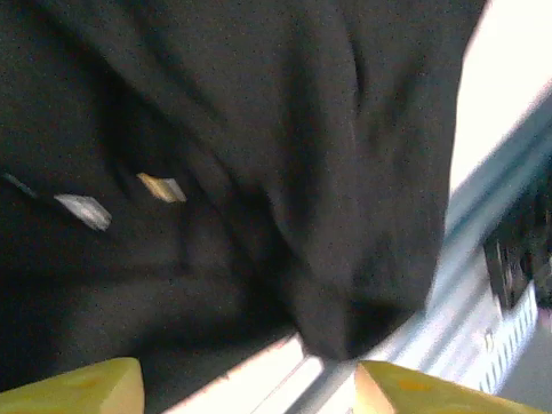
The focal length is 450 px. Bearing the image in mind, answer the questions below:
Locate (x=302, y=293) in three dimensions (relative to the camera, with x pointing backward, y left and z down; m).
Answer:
(-0.176, -0.010, 0.034)

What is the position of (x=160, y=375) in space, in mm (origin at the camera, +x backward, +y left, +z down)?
(-142, 38, 56)

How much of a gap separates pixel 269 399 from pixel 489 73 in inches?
10.33

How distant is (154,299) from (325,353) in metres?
0.089

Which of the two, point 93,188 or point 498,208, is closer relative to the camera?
point 93,188

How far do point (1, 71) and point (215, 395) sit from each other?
0.133 m

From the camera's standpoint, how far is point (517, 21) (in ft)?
1.124

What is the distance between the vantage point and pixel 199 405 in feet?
0.532

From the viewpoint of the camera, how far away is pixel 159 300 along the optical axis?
0.146 m

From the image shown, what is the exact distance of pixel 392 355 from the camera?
24.7 cm

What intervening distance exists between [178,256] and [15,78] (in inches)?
3.18

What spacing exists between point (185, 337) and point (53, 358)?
0.044 metres

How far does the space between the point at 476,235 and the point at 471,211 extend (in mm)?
20

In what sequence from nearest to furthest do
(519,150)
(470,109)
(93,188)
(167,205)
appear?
(93,188) → (167,205) → (470,109) → (519,150)

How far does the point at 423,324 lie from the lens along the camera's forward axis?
0.884 feet

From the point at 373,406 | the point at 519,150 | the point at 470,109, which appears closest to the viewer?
the point at 373,406

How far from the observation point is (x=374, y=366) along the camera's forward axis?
0.086m

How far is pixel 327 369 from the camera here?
8.14 inches

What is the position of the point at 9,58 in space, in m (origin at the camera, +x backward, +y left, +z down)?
(-0.085, 0.053, -0.030)

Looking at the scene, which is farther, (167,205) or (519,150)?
(519,150)

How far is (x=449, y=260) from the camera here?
287 mm

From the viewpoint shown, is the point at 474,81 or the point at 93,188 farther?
the point at 474,81

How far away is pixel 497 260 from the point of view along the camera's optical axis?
32.7 cm
